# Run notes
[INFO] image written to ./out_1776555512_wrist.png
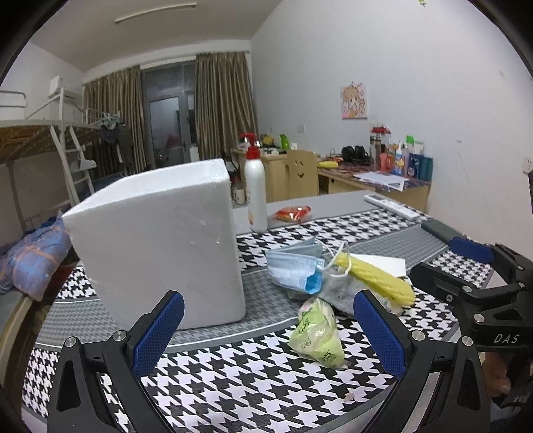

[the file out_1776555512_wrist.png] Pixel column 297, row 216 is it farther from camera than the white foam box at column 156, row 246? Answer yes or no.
yes
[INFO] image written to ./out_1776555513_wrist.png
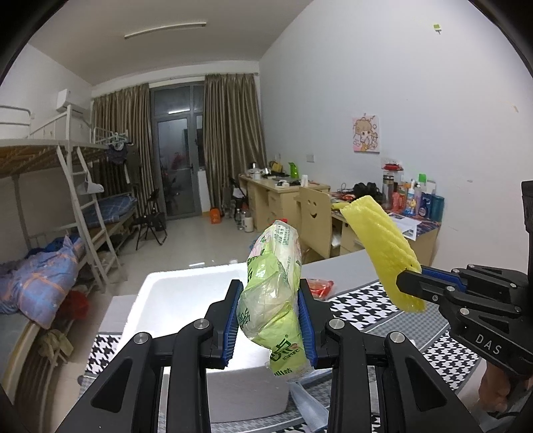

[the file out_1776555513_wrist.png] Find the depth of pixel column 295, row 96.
217.9 cm
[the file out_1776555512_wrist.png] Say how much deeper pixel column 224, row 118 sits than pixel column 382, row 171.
212.7 cm
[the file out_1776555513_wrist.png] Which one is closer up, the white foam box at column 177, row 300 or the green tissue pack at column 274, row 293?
the green tissue pack
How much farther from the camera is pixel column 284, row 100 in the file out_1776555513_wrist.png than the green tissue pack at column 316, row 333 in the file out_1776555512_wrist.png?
231.6 cm
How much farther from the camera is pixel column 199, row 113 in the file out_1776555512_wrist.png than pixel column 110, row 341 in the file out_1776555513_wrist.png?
271.9 cm
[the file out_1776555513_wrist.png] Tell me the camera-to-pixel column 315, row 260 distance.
150.5 cm
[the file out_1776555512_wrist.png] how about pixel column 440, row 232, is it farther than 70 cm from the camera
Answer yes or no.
no
